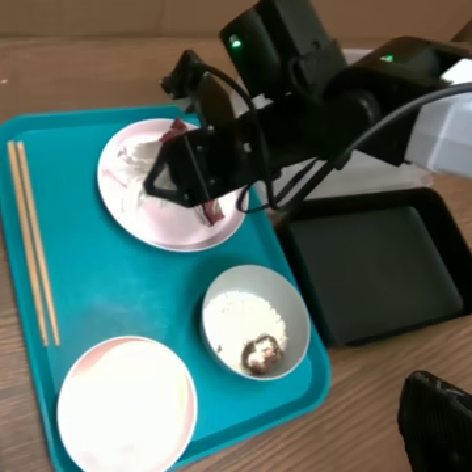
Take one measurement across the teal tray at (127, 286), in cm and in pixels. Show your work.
True size ≈ 30.2 cm
Edge pixels: (20, 308), (281, 251)
Size in pixels = √((281 - 20)² + (308 - 251)²) = 267 px
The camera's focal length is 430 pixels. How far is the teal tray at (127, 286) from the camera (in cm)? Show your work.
Depth = focal length · true size / size in pixels = 430 · 30.2 / 267 = 48.6 cm
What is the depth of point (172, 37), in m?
0.659
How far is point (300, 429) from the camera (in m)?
0.451
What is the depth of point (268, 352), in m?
0.447
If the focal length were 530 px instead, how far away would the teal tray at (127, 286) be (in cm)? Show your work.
Depth = focal length · true size / size in pixels = 530 · 30.2 / 267 = 59.9 cm
